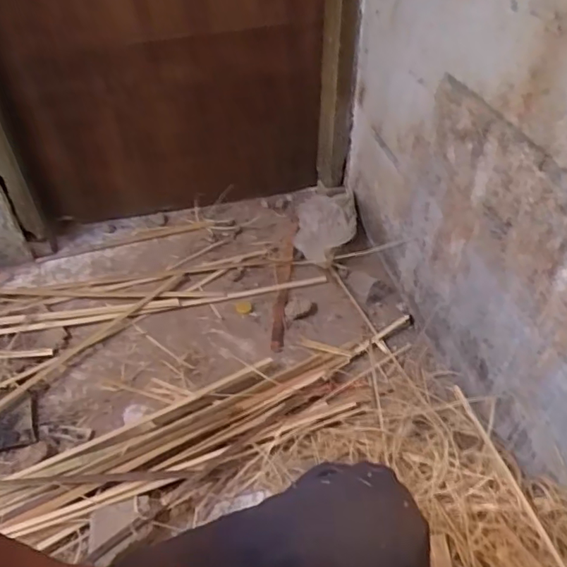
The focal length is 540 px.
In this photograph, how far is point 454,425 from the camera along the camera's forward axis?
100.7 cm

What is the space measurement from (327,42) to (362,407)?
2.873 feet

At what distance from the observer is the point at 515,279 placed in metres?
0.91

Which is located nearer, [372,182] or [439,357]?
[439,357]

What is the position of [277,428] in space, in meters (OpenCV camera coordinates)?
(-0.012, 0.288, 1.074)

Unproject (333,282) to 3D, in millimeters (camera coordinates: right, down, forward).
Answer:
(128, -3, 1389)

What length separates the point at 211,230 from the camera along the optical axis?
1500 millimetres

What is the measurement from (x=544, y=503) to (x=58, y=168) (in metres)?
1.31

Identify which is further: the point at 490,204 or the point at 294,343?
the point at 294,343

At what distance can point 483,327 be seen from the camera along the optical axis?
3.335ft

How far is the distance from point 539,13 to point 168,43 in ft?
2.80

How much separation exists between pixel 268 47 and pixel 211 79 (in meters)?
0.17

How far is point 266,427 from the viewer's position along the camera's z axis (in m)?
1.07

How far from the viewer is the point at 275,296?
133.4cm

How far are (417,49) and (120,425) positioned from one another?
964 millimetres

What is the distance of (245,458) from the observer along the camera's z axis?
3.390 feet

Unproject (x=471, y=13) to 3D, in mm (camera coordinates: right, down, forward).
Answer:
(310, -445, 892)

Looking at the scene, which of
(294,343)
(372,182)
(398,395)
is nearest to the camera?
(398,395)

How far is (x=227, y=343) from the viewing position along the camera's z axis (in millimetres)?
1248

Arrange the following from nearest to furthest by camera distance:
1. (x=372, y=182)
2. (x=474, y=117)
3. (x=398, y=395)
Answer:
(x=474, y=117)
(x=398, y=395)
(x=372, y=182)

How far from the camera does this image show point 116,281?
4.581 ft

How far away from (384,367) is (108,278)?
0.74 metres

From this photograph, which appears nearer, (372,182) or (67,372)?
(67,372)
